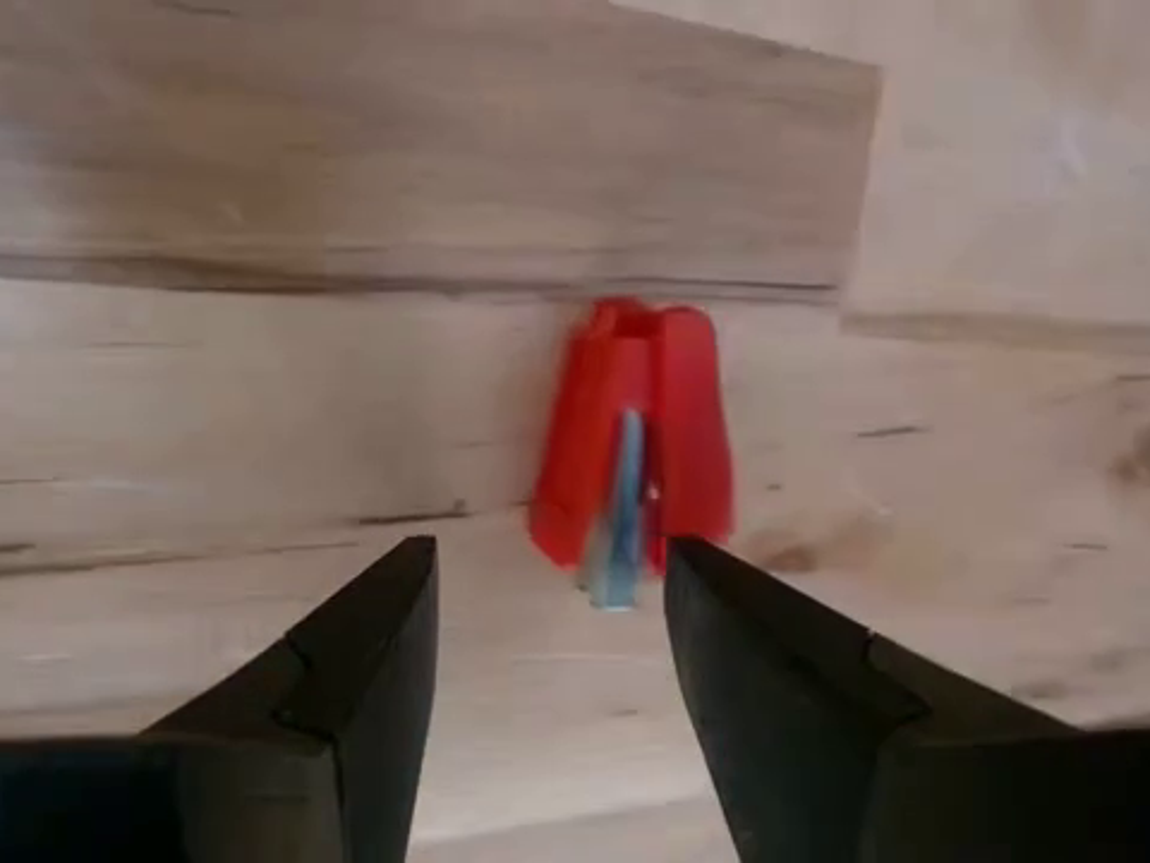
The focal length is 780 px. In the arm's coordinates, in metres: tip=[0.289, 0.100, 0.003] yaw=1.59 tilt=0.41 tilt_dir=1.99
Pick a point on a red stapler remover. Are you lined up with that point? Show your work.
Red stapler remover: at (631, 468)
Going straight down, the gripper lands at: (541, 547)
Offset right in the image ≈ 0.009 m
Offset up in the image ≈ 0.013 m
Image right, in the arm's axes = (cos(yaw), sin(yaw)) = (cos(1.59), sin(1.59)) = (-0.019, 1.000)
Image up, in the arm's axes = (-sin(yaw), cos(yaw)) = (-1.000, -0.019)
Move = offset right × image right + offset up × image up = 0.009 × (-0.019, 1.000) + 0.013 × (-1.000, -0.019) = (-0.013, 0.009) m
New position = tip + move = (0.289, 0.100) + (-0.013, 0.009) = (0.276, 0.109) m
Length of the move = √((-0.013)² + 0.009²) = 0.016 m
Lined up (within 0.02 m)? 0.016 < 0.02, so yes
